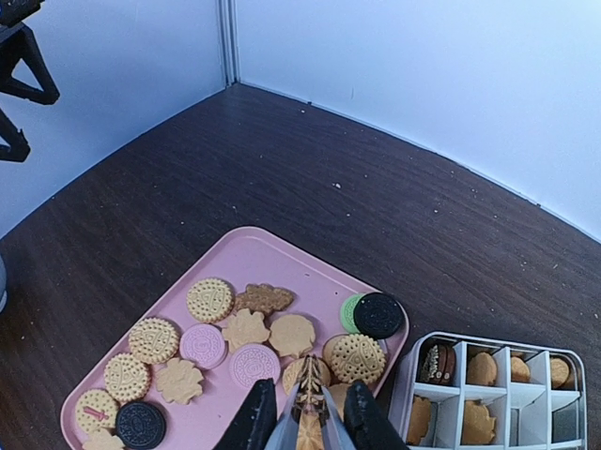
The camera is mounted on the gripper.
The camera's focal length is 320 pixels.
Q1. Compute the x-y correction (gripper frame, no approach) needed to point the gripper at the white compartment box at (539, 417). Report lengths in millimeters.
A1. Right 199 mm, then down 140 mm

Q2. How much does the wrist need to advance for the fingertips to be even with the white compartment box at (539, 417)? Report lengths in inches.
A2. 1.6 in

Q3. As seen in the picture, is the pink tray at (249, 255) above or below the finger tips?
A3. Above

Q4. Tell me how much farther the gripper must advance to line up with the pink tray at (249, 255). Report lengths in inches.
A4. 9.4 in

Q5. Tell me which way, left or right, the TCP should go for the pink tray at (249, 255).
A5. Left

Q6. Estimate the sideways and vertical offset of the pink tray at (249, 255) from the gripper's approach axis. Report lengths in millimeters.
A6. Left 63 mm, then down 84 mm

